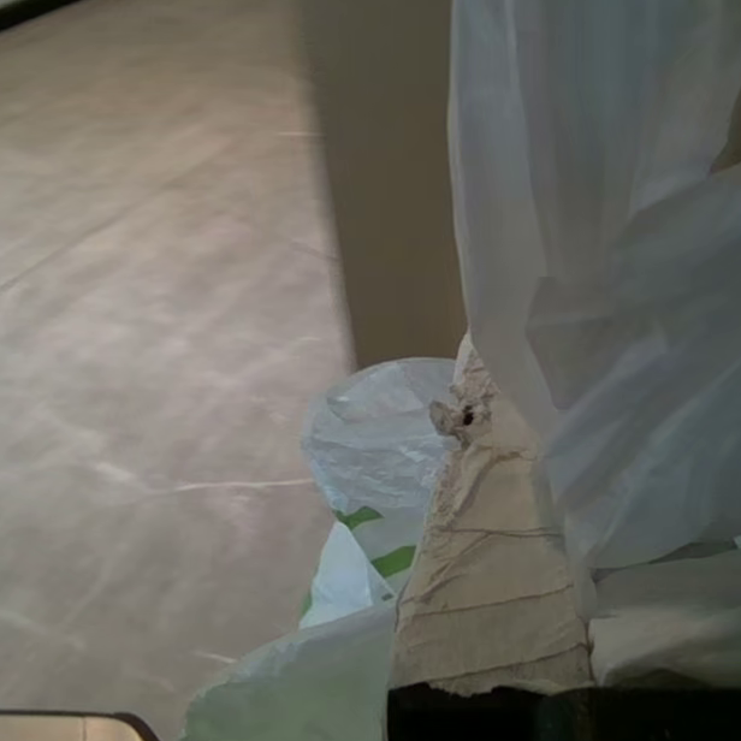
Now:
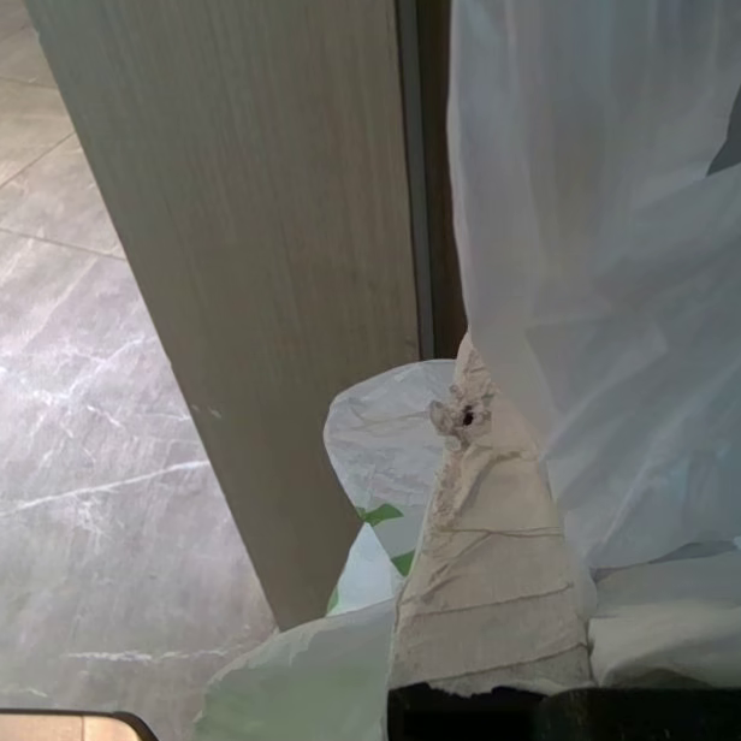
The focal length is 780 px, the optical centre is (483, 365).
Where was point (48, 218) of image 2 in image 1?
[248, 197]
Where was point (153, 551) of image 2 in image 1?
[294, 562]
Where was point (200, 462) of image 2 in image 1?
hidden
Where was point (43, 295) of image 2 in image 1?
[232, 275]
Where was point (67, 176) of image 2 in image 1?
[269, 158]
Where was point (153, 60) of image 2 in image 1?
[421, 136]
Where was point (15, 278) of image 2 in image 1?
[209, 253]
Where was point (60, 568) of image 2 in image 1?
[206, 559]
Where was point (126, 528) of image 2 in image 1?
[273, 532]
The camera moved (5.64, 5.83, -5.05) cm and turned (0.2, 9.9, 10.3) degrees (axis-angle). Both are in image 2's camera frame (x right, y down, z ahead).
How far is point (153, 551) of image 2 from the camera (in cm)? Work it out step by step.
Match in image 1: (294, 562)
Lens distortion: small
With the camera's turn undone = (294, 562) rotated by (-0.2, -9.9, -10.3) degrees = (186, 621)
Disparity in y = 621 - 551 = 70 px
Pixels from centre = 621 - 365 = 256 px
Depth = (focal length * move down - pixels from centre * move ahead) / disparity = (780 * 5.83 - 256 * (-5.05)) / 70 = (4547.4 - (-1292.8)) / 70 = 5840.2 / 70 = 83.4 cm
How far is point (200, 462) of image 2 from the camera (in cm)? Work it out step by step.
Match in image 1: hidden, so can't triangulate
Depth: about 93.5 cm
